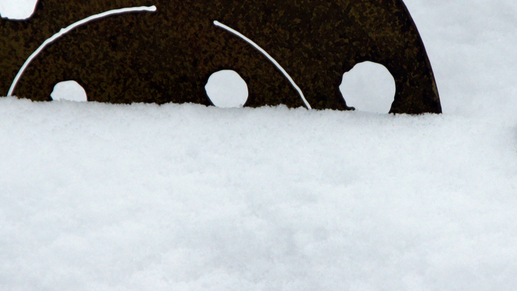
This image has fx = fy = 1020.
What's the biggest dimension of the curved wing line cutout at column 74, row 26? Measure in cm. around 10.0 cm
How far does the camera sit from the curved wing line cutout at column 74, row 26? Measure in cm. around 59.2 cm
